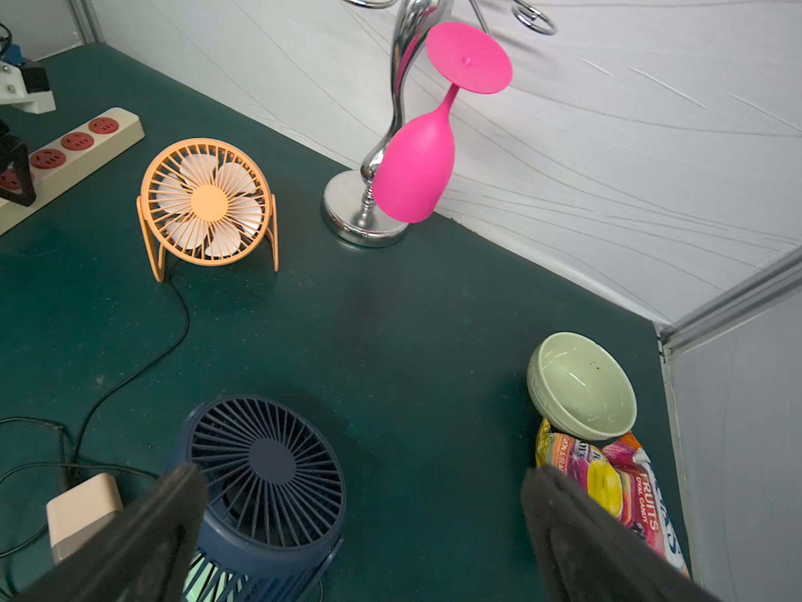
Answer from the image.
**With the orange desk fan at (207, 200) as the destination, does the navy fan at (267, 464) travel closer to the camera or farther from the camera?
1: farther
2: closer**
1

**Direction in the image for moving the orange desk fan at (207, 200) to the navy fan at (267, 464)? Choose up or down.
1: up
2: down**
2

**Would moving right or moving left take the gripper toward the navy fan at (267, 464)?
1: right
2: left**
2

